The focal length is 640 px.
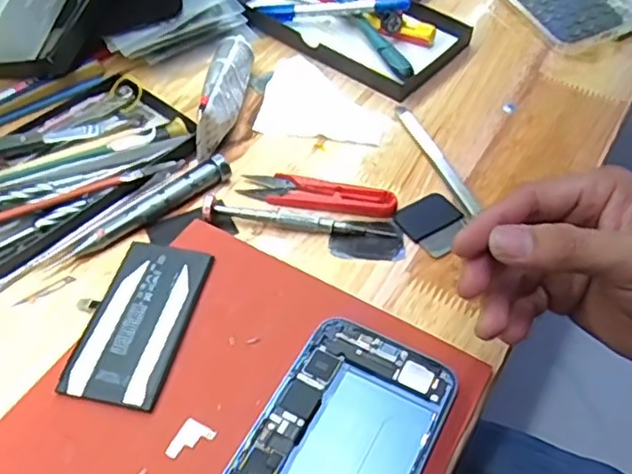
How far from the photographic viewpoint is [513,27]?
1.808ft

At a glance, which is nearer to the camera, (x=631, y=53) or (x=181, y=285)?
(x=181, y=285)

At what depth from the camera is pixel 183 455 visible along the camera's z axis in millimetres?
300

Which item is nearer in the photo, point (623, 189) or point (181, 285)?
point (623, 189)

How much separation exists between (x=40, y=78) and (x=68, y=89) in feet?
0.074

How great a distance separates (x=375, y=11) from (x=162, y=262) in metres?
0.283

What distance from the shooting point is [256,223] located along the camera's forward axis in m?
0.401

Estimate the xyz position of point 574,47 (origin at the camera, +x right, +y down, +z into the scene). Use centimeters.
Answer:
(21.2, -15.5, 52.6)

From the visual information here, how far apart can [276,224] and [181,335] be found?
9.5 centimetres

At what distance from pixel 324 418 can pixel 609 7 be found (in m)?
0.439

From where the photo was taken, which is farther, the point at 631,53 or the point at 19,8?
the point at 631,53

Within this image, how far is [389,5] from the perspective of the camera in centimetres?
51.7

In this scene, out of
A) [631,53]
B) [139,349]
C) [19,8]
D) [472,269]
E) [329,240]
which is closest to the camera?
[472,269]

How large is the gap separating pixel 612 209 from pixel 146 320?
24.0 cm

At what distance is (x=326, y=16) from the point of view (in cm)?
53.8

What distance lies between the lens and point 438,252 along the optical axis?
0.389 m

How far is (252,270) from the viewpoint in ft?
1.220

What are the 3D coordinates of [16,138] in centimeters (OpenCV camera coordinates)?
(-19.9, -6.5, 42.6)

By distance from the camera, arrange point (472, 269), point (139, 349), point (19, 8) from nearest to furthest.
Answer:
point (472, 269)
point (139, 349)
point (19, 8)

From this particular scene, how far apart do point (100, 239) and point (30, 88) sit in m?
0.171

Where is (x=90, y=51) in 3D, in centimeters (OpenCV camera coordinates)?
(-17.4, -14.3, 49.4)

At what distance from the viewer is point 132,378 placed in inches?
12.60

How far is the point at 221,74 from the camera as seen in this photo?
1.458 ft
